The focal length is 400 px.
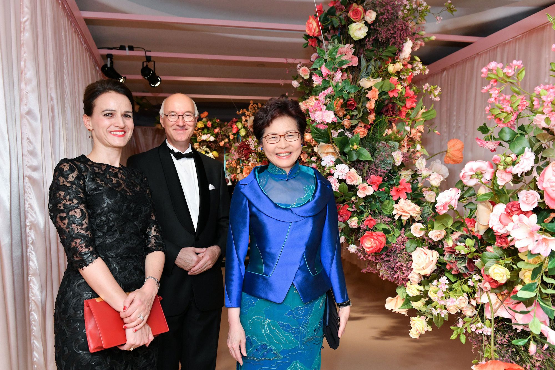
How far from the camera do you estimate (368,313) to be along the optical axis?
4246mm

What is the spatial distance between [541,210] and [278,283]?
38.2 inches

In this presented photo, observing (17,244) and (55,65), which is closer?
(17,244)

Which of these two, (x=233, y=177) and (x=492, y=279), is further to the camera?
(x=233, y=177)

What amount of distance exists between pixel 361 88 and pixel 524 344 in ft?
5.01

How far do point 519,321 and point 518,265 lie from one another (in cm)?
26

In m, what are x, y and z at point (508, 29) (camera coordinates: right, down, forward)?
(2.28, -1.54, 3.97)

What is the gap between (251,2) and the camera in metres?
3.88

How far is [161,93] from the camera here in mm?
6984

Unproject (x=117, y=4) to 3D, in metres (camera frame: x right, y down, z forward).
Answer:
(-1.59, -1.79, 3.99)

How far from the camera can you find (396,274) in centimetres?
214

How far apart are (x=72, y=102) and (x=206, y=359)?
261 centimetres

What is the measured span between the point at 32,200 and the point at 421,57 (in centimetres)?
496

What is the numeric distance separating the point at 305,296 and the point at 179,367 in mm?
1951

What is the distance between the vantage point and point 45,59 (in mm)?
2812

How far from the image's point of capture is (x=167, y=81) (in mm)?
6285

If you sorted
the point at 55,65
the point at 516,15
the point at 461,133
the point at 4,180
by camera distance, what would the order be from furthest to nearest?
the point at 461,133, the point at 516,15, the point at 55,65, the point at 4,180

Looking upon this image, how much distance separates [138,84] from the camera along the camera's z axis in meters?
6.64

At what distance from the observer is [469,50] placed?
462 centimetres

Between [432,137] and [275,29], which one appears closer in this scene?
[275,29]

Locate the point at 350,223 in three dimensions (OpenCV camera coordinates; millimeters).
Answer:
(410, 216, 2271)

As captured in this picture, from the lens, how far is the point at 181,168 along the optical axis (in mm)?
2225

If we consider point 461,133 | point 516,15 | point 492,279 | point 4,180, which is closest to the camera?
point 492,279
